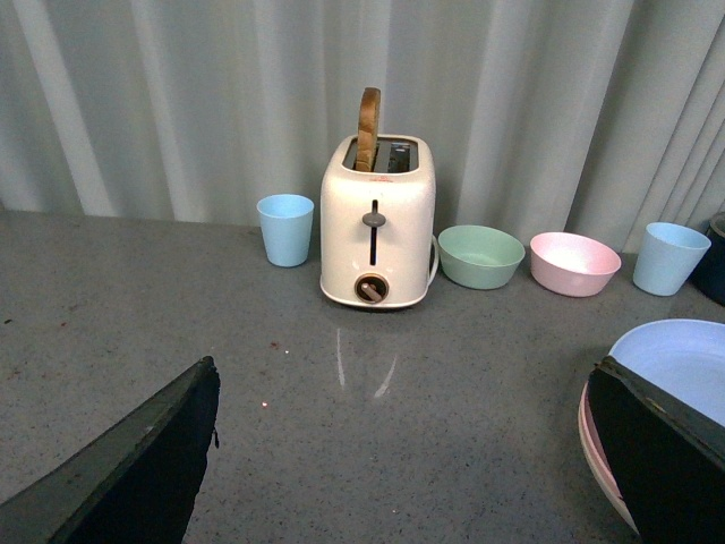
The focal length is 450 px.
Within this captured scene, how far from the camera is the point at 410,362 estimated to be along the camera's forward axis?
1.610ft

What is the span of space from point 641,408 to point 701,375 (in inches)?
18.36

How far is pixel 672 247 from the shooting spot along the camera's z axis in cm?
58.3

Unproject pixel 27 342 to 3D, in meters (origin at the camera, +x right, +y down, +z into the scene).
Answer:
(-0.374, 0.072, 0.500)

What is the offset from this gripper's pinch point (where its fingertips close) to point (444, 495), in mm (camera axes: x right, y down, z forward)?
(56, 150, 254)

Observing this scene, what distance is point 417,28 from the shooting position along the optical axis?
1.990 ft

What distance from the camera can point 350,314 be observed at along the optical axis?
1.846 feet

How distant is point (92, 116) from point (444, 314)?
1.972ft

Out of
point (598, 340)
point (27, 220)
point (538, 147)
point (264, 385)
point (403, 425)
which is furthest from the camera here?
point (27, 220)

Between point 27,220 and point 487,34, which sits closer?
point 487,34

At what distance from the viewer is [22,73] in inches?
26.50

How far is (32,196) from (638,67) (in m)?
0.96

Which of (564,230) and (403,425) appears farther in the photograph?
(564,230)

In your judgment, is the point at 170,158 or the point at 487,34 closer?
the point at 487,34

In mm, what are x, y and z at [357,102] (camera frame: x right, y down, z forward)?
(-7, -253, 647)

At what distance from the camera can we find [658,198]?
66.6cm

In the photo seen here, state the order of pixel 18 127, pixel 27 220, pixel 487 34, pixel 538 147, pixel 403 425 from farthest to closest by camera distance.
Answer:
pixel 27 220, pixel 18 127, pixel 538 147, pixel 487 34, pixel 403 425

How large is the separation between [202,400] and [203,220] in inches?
29.14

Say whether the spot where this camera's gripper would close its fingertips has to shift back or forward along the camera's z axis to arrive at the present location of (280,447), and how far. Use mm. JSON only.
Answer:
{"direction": "forward", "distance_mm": 289}

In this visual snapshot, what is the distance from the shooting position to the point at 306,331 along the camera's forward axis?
1.742 feet

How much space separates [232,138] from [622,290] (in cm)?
61.9

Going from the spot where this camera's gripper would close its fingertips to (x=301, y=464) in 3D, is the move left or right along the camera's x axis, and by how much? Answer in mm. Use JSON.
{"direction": "left", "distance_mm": 59}

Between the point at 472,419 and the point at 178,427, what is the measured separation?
1.260 feet

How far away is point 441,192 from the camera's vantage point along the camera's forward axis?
725mm

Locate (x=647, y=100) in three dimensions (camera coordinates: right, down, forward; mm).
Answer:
(377, -236, 593)

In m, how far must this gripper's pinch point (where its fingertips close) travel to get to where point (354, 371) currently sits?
0.38

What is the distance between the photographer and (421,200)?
1.580ft
